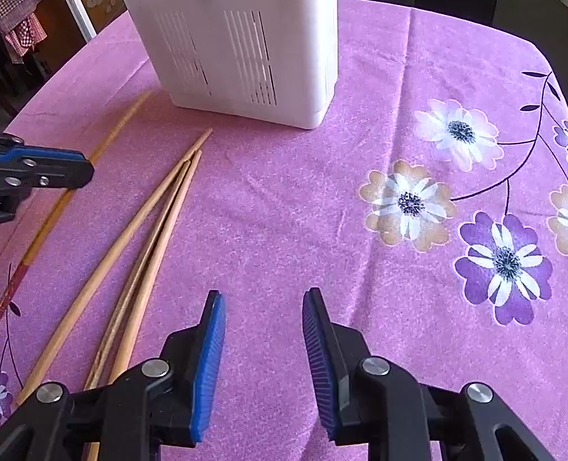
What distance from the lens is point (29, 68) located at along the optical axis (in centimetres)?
162.1

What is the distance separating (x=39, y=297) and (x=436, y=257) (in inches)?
10.14

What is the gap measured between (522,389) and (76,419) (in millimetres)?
199

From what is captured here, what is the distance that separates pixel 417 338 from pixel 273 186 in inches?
5.00

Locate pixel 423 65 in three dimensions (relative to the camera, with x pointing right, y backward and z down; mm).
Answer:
(129, -275, -148)

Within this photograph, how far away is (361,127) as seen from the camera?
9.50 inches

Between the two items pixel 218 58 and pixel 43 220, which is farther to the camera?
pixel 43 220

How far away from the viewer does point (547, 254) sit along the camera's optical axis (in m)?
0.18

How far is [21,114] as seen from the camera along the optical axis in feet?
1.04

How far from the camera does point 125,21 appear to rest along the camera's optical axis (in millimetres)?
400

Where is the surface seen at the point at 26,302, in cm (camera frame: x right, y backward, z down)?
(-18.0, -19.5, 5.3)

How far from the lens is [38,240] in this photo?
0.721ft

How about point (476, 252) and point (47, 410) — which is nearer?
point (47, 410)

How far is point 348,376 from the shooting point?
0.08 m

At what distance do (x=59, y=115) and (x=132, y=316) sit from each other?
0.838 feet

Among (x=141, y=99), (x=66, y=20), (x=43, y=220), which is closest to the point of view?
(x=43, y=220)

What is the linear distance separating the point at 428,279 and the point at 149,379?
0.16 m

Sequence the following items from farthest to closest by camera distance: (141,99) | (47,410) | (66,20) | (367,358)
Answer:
1. (66,20)
2. (141,99)
3. (367,358)
4. (47,410)

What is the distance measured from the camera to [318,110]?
0.739 feet

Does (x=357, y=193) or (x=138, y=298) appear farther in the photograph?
(x=357, y=193)

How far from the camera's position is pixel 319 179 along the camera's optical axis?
221mm

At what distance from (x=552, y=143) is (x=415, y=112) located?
12.6cm

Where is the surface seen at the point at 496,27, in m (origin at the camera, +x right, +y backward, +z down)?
(0.588, -0.696, -0.535)
